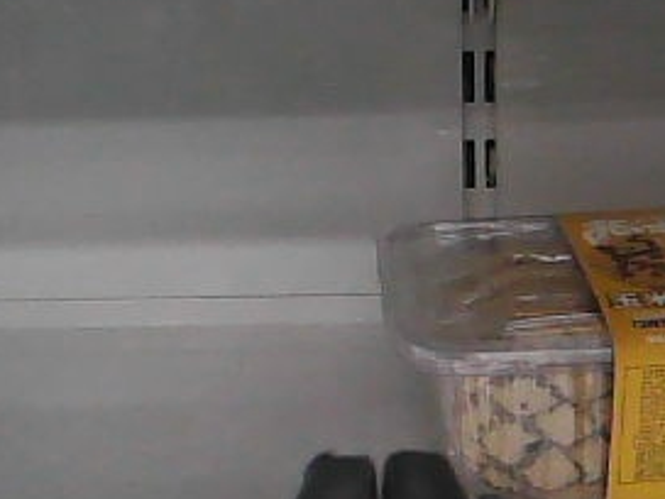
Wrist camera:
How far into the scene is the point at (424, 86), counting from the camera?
Approximately 0.643 m.
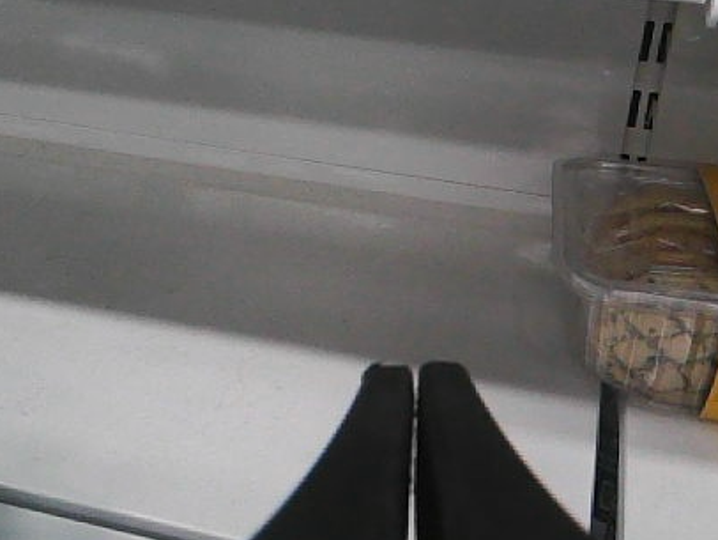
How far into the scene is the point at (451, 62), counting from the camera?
Approximately 0.611 m.
